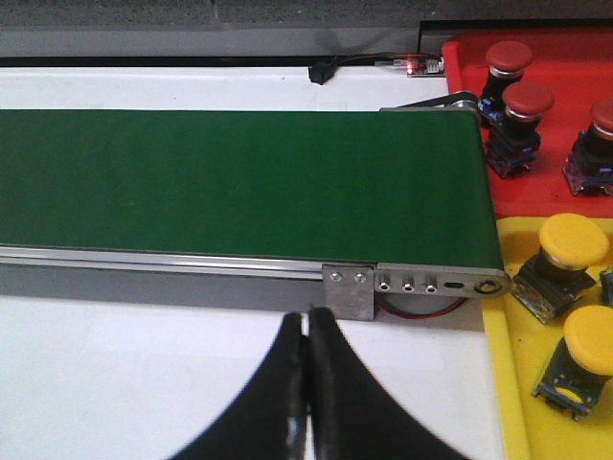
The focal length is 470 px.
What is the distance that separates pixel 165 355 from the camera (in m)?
0.348

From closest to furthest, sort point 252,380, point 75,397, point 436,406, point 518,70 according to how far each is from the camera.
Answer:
1. point 252,380
2. point 436,406
3. point 75,397
4. point 518,70

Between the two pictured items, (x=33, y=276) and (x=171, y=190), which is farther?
(x=33, y=276)

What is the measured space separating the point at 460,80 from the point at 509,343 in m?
0.275

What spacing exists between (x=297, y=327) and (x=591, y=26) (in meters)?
0.529

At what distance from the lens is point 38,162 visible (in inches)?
15.27

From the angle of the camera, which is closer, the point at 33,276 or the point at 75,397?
the point at 75,397

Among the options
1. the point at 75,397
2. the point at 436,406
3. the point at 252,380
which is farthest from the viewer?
the point at 75,397

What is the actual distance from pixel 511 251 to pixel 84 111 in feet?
1.241

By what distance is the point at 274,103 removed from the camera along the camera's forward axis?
0.524 metres

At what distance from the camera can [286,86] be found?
1.775 feet

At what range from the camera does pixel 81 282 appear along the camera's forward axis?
1.302ft

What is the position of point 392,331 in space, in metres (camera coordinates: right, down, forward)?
(0.064, 0.081, 0.343)

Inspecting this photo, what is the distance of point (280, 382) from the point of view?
8.0cm

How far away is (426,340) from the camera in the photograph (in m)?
0.336

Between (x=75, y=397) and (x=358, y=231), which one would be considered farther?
(x=75, y=397)

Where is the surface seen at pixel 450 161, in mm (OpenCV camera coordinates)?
(107, -42, 345)

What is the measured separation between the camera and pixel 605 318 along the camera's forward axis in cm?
25.1

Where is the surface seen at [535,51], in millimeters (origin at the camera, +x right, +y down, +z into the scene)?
(247, -178, 505)

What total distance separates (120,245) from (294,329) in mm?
255

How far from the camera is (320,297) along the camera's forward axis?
367 mm

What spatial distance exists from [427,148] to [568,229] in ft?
0.368

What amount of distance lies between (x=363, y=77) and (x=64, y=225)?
0.353m
